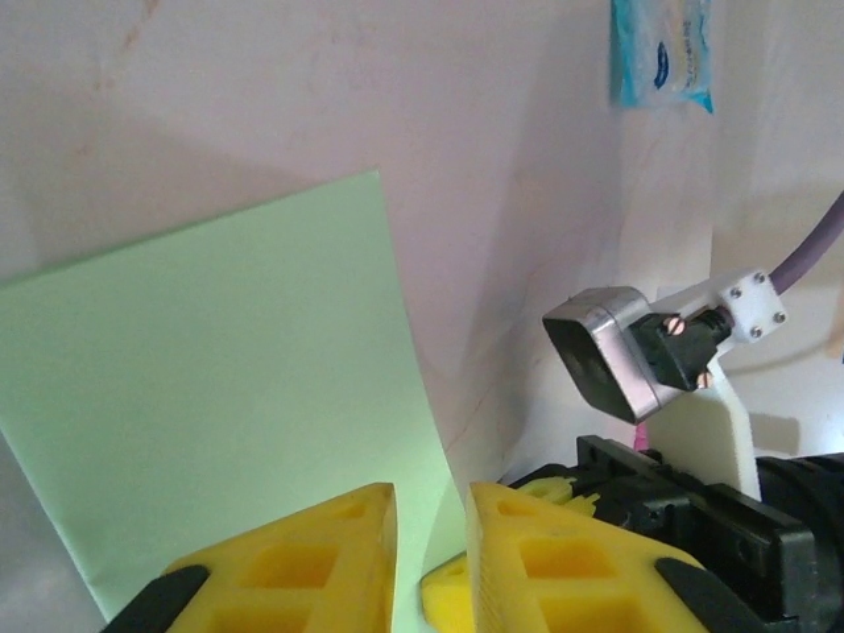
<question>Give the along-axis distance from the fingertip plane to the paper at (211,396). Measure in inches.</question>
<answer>0.9 inches</answer>
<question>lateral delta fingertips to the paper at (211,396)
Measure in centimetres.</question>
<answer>left: 4.6 centimetres</answer>
